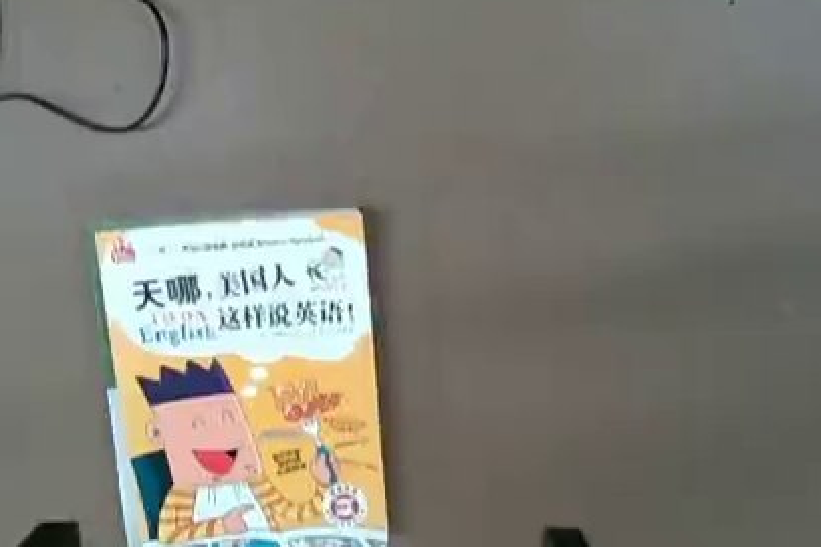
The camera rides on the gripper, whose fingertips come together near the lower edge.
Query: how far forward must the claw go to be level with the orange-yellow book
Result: 36.8 cm
